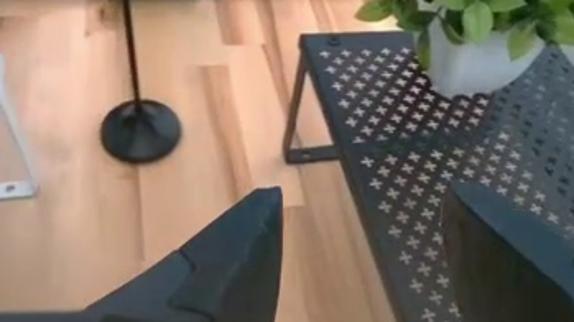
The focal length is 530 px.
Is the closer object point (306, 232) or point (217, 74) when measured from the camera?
point (306, 232)

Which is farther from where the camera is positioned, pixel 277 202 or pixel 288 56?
pixel 288 56

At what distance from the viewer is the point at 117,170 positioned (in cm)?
45.7

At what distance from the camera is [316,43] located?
384 mm

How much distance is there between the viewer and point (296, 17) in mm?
612

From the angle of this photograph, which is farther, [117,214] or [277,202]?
[117,214]

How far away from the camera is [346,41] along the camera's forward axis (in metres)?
0.388

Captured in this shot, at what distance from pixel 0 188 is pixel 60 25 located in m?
0.200

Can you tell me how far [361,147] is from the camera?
1.086ft

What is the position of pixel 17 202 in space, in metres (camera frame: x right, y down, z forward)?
(-0.208, 0.032, 0.428)

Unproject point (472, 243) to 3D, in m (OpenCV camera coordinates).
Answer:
(0.032, 0.014, 0.090)

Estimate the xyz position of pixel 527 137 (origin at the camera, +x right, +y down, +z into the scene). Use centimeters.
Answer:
(16.5, -1.6, 35.5)

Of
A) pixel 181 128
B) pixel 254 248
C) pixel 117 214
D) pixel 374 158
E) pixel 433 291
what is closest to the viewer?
pixel 254 248

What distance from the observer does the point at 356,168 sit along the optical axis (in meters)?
0.320

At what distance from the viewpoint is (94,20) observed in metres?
0.562

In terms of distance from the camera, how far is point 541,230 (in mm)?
80

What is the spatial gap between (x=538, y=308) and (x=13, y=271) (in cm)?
40.1

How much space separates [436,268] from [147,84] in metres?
0.343

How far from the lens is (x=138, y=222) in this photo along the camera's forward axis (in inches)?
16.96

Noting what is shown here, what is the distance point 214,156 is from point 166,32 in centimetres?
17.2

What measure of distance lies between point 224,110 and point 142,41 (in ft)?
0.409

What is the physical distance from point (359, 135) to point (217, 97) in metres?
0.221

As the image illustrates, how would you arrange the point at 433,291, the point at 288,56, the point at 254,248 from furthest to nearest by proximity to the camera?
the point at 288,56
the point at 433,291
the point at 254,248
